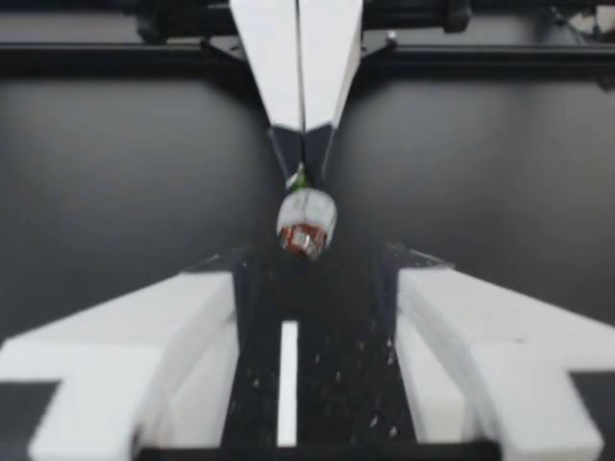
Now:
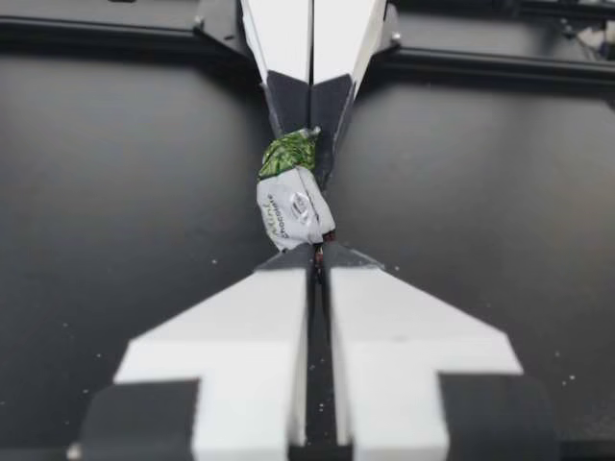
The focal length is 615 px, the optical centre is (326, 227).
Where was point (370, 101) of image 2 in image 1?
[372, 98]
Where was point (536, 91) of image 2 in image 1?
[531, 78]
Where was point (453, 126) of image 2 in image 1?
[453, 116]
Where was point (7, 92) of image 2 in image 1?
[30, 115]
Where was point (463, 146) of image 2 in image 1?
[464, 134]
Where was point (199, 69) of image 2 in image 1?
[208, 80]
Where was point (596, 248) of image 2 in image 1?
[596, 220]
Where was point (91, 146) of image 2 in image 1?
[114, 159]
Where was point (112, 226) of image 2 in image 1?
[140, 230]
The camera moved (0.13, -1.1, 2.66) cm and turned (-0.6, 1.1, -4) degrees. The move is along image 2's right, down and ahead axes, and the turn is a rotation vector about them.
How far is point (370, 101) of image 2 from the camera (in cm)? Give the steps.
In image 1: (372, 98)
Lens distortion: small
Without the rotation = (372, 98) rotated by (0.6, -1.1, 4) degrees = (369, 95)
Disparity in y = 95 - 101 = -6 px, too small to triangulate
Depth ~ 54.6 cm
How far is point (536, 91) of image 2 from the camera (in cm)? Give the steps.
In image 1: (531, 78)
Lens distortion: small
Without the rotation = (531, 78) rotated by (0.6, -1.1, 4) degrees = (529, 86)
Disparity in x = 529 - 536 = -7 px, too small to triangulate
Depth ~ 58.1 cm
